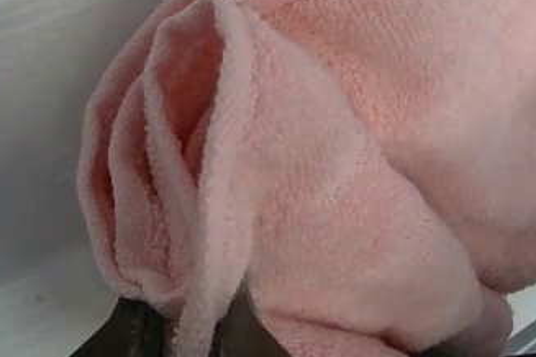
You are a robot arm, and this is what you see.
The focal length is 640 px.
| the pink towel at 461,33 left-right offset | right by 2.5 inches |
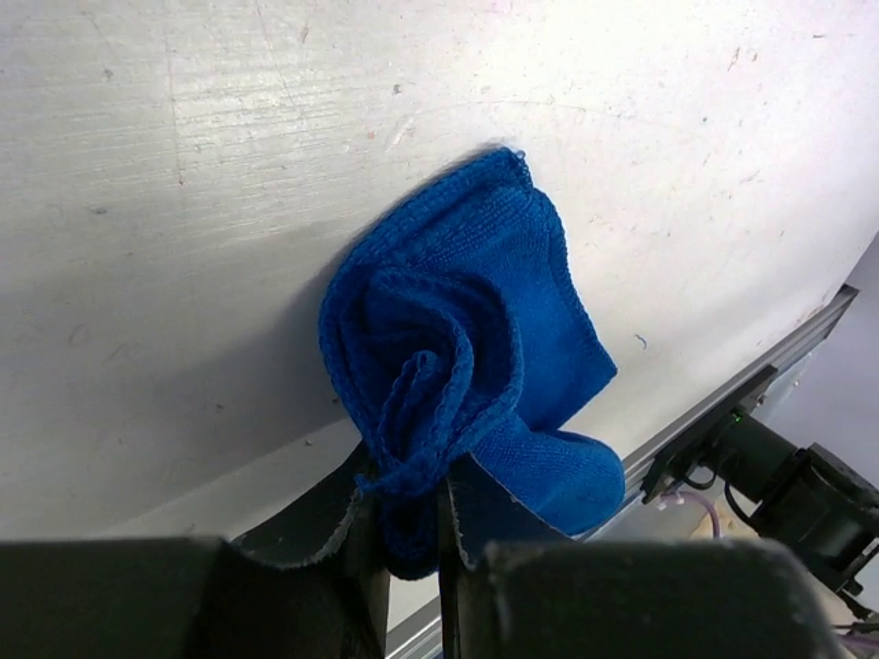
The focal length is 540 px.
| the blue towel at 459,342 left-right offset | right by 0.4 inches |
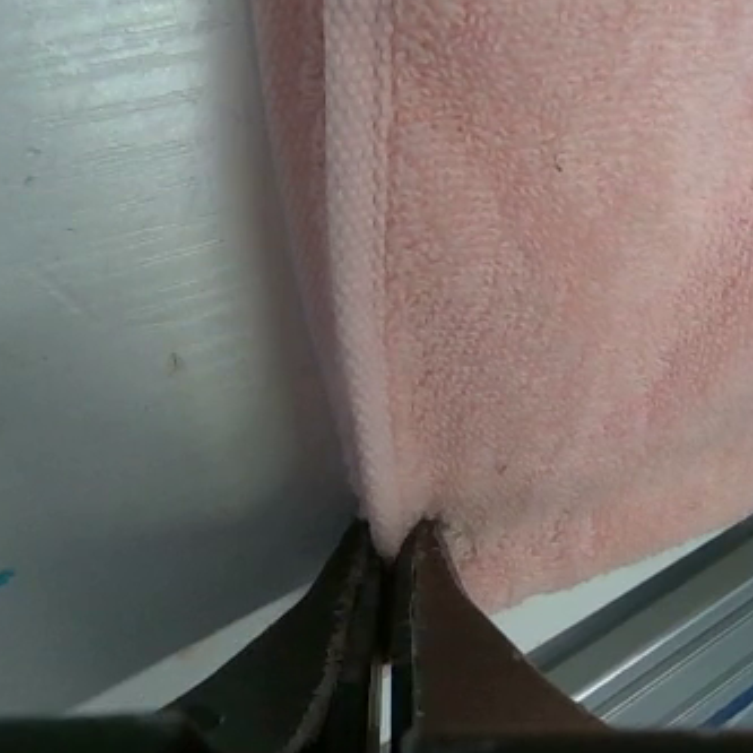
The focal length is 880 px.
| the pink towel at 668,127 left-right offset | right by 1.5 inches |
